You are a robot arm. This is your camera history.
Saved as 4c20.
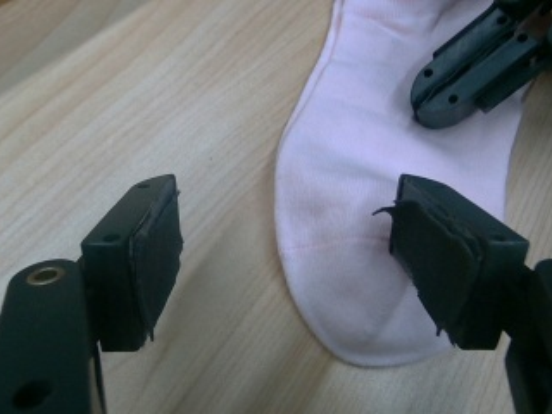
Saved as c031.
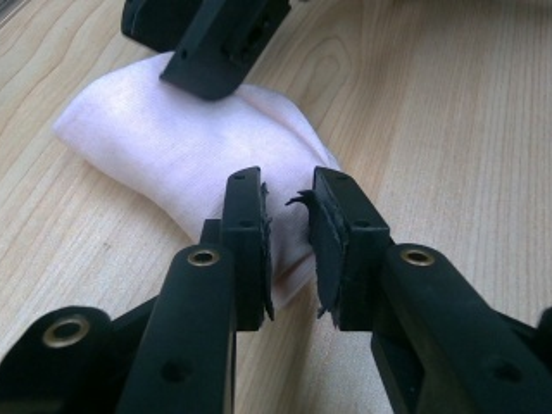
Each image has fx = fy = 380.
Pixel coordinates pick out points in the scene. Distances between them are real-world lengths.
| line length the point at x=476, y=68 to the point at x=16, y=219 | 191 mm |
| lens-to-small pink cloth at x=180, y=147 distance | 100 mm |
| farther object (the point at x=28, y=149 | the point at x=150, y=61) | The point at x=28, y=149 |
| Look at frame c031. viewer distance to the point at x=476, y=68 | 164 mm |
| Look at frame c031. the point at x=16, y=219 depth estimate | 123 mm |
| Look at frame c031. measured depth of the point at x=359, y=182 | 134 mm |
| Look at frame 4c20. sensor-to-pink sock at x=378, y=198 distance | 118 mm |
